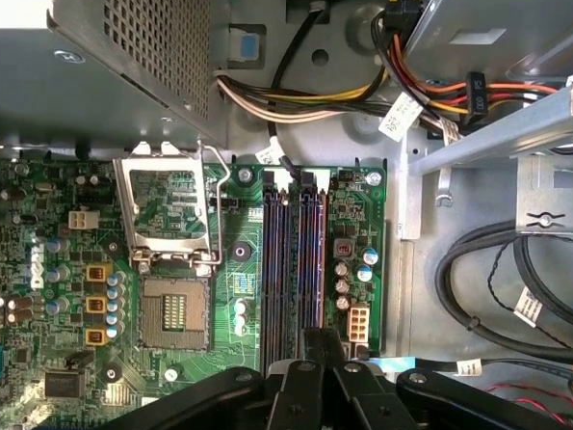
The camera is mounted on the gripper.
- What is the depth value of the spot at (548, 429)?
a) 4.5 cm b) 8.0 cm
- b
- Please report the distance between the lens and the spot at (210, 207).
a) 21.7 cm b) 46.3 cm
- a
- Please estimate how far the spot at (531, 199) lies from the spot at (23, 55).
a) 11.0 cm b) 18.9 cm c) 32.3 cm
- b
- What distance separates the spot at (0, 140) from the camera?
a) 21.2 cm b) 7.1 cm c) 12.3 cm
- a
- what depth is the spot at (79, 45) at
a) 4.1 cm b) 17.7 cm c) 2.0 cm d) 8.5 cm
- d
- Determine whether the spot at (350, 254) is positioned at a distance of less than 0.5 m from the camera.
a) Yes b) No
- a
